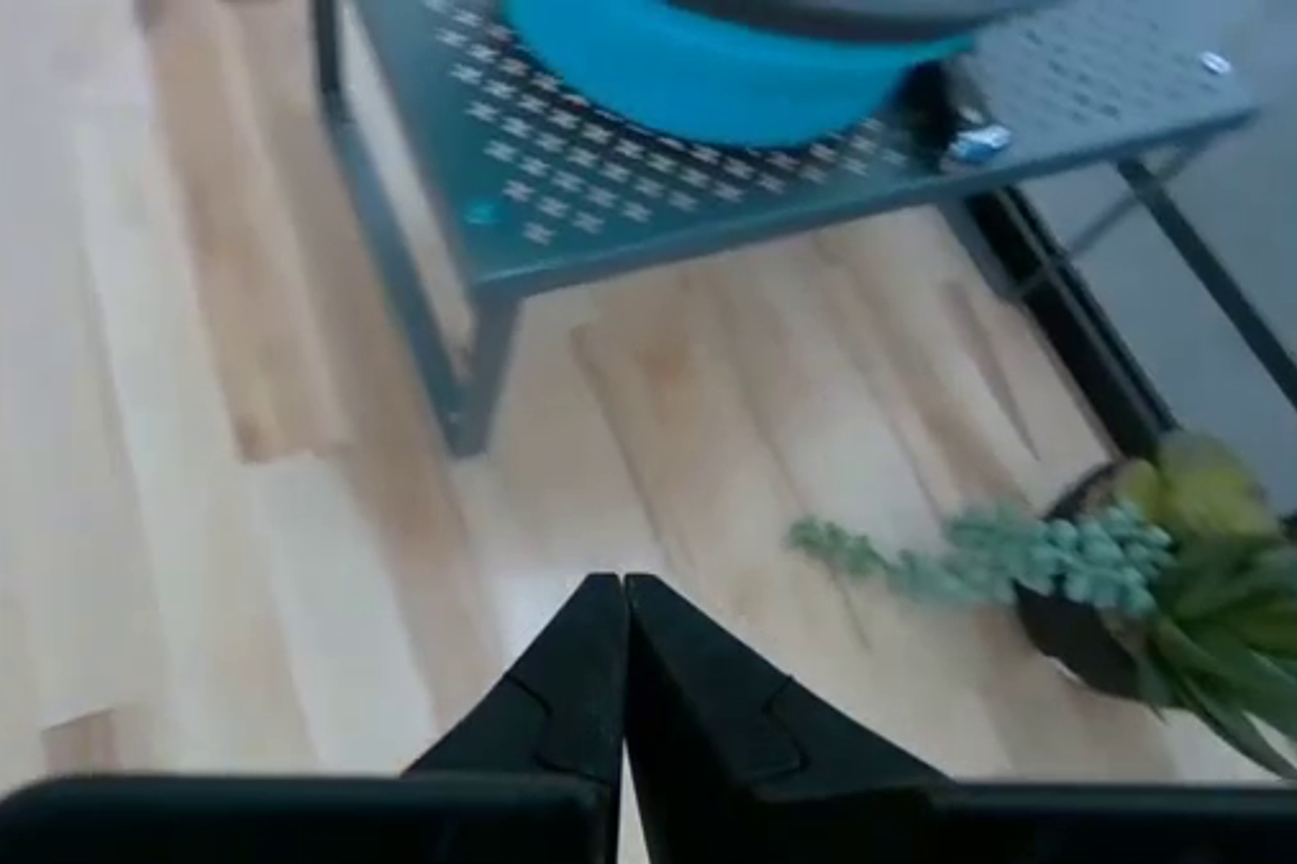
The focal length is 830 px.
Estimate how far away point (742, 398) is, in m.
0.393
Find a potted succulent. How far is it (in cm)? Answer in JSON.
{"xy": [1185, 598], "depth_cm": 28.6}
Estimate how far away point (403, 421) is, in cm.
36.1
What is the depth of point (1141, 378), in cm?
41.2
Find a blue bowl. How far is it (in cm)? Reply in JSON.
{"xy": [711, 80], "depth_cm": 21.9}
